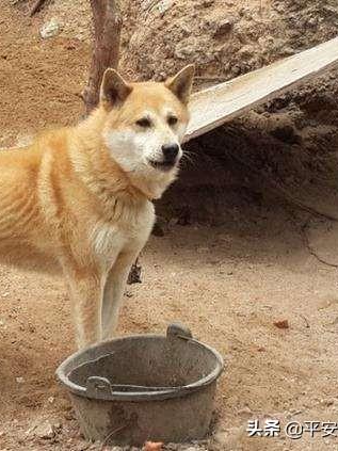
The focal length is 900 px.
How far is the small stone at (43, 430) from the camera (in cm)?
448.4
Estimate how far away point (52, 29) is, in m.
9.969
